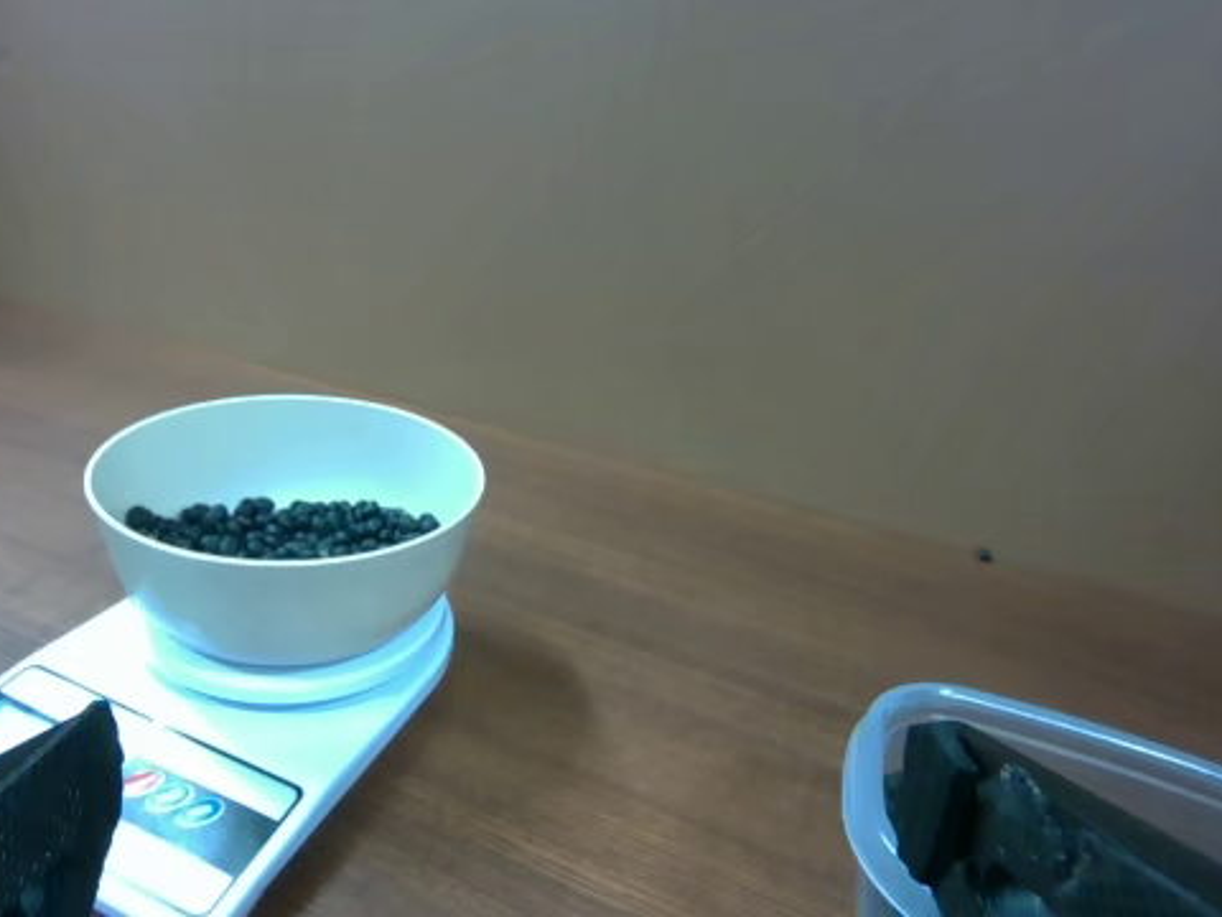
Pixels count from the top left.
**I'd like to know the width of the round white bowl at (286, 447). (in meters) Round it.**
~0.13 m.

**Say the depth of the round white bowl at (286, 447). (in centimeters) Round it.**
~43 cm.

